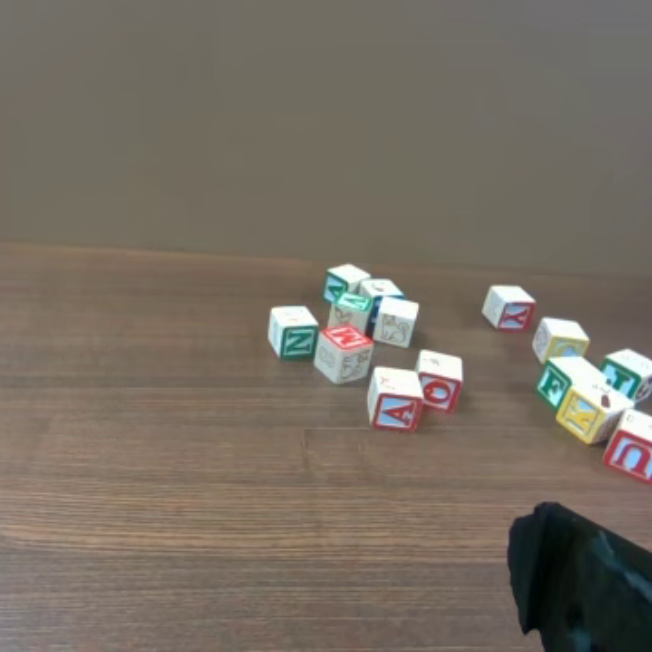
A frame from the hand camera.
Question: how far sideways is the red-faced cube at 638,451 from the tool tip
Measure in cm. A rough figure will do. Number only. Count right as positive.
Answer: 25

Question: What forward advance puts the fingertips level with the red-faced cube at 638,451, in cm? A rough figure will do. Number only.
Answer: 22

